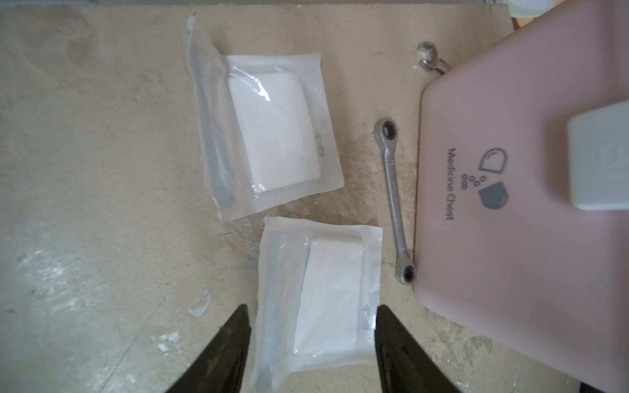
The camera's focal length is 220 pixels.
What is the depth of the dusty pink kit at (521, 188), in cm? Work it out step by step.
Actual size: about 19.4 cm
Edges: (521, 29), (521, 352)
Size in pixels = 352 - 29 = 323 px
Distance = focal length * actual size / size in pixels = 220 * 19.4 / 323 = 13.2 cm
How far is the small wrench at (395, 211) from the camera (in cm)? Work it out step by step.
Actual size: about 13.7 cm
Edges: (384, 118), (405, 284)
Size in pixels = sqrt((405 - 384)^2 + (284 - 118)^2) = 167 px
Distance = focal length * actual size / size in pixels = 220 * 13.7 / 167 = 18.0 cm
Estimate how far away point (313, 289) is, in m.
0.156
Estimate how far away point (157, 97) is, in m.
0.128
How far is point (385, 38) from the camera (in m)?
0.210
